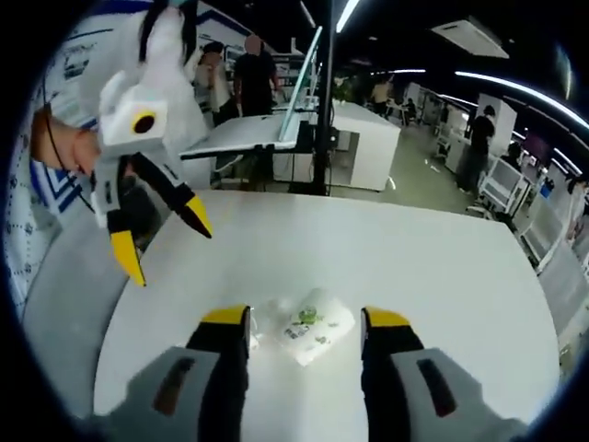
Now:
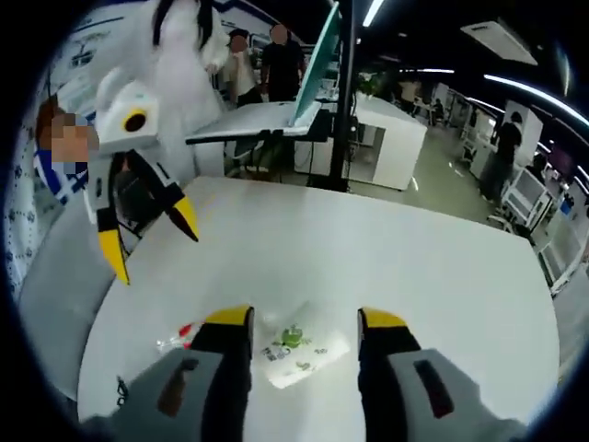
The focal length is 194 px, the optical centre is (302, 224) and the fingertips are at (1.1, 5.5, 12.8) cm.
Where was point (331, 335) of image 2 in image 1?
[340, 310]
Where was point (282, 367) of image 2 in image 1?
[303, 343]
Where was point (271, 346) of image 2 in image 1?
[292, 327]
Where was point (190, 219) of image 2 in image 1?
[203, 217]
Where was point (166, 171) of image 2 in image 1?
[173, 172]
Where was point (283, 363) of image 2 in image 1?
[304, 339]
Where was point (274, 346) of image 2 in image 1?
[294, 326]
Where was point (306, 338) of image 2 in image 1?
[320, 315]
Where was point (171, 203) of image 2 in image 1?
[183, 202]
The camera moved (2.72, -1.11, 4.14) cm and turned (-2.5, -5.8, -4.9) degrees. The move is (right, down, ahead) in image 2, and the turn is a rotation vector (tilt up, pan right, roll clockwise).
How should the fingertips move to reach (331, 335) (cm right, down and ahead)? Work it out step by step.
In image 1: (340, 310)
Lens distortion: too large to triangulate
Estimated depth ≈ 15.6 cm
Right of the camera ≈ 2.6 cm
Down from the camera ≈ 10.2 cm
From the fingertips = (right, down, depth) - fingertips = (2.6, 10.2, 15.6) - (1.1, 5.5, 12.8) = (1.5, 4.7, 2.8) cm
Would closing now pinch that exact spot? no
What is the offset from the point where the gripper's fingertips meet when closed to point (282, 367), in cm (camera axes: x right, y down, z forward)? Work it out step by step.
In image 1: (303, 343)
Lens distortion: too large to triangulate
Estimated depth ≈ 13.9 cm
Right of the camera ≈ -1.9 cm
Down from the camera ≈ 13.0 cm
From the fingertips = (right, down, depth) - fingertips = (-1.9, 13.0, 13.9) - (1.1, 5.5, 12.8) = (-3.0, 7.5, 1.1) cm
Would closing now pinch that exact spot? no
